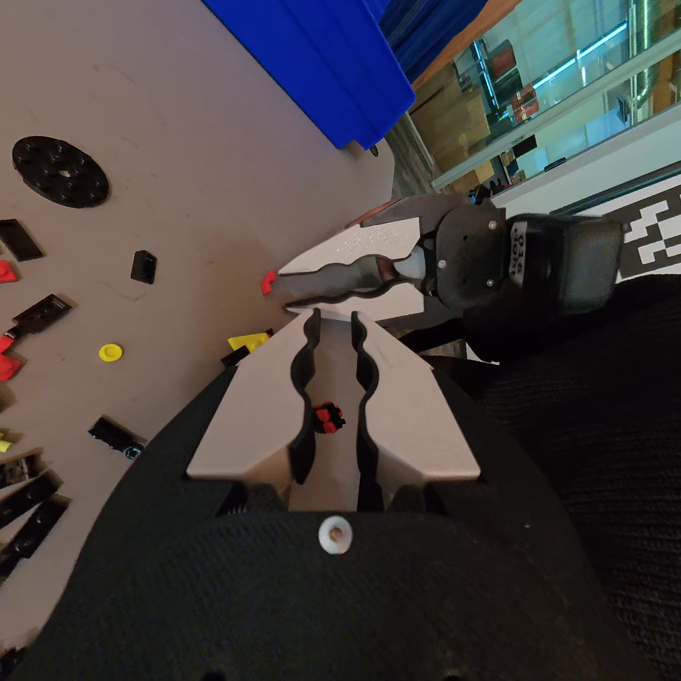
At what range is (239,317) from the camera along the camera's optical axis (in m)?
0.188

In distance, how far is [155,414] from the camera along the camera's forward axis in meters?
0.138

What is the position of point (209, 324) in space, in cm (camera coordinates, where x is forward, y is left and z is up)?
(17.1, 7.8, 1.0)

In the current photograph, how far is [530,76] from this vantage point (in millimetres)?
4255

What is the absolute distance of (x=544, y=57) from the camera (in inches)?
163.97

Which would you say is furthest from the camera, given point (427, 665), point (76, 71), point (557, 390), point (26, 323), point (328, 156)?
point (328, 156)

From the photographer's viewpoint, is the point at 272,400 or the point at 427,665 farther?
the point at 272,400

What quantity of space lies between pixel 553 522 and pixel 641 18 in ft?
20.469

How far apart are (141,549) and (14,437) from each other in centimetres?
9.7

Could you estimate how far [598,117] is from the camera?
3.799 m

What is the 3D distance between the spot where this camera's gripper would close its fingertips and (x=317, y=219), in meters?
0.170

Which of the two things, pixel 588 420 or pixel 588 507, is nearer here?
pixel 588 507

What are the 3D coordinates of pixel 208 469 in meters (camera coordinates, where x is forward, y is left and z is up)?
(0.064, 0.030, -0.029)

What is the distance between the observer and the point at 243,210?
0.213 metres

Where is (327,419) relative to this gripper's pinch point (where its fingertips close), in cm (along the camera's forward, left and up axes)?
(2.6, 0.8, -6.4)

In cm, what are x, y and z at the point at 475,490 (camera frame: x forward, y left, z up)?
(6.1, -2.9, -3.2)

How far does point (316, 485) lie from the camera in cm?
20.2

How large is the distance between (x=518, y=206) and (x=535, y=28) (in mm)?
3658

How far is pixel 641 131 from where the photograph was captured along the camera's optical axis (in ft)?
6.794

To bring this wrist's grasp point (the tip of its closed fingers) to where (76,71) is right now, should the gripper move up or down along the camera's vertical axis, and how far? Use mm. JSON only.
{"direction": "up", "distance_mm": 125}

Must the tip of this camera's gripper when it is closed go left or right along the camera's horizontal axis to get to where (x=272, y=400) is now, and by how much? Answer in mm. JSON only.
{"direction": "left", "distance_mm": 19}

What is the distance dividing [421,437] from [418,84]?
2.877 metres

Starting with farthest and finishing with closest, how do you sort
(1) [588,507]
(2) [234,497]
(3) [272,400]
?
(1) [588,507] → (3) [272,400] → (2) [234,497]

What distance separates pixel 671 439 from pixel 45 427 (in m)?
0.326

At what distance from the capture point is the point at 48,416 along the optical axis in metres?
0.111

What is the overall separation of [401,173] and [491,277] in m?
3.100

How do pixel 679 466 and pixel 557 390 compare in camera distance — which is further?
pixel 557 390
